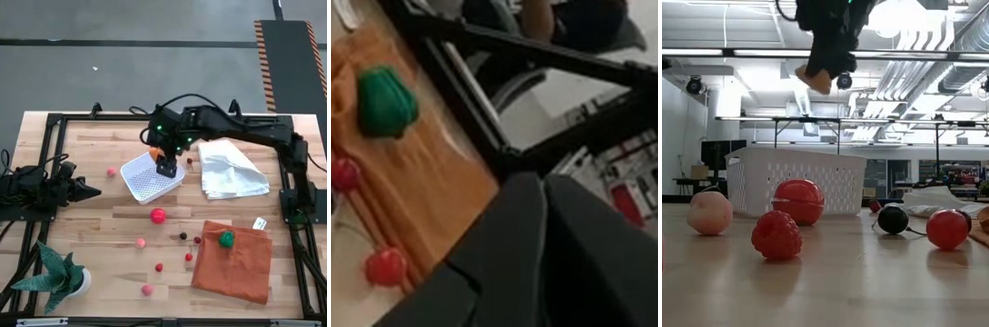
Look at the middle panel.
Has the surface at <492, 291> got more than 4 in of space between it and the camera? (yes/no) No
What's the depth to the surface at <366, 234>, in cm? 47.7 cm
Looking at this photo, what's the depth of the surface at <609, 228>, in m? 0.086 m
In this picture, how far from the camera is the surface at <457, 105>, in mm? 829 mm
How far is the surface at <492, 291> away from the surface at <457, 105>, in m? 0.765 m
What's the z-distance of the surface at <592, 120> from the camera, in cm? 84.4 cm
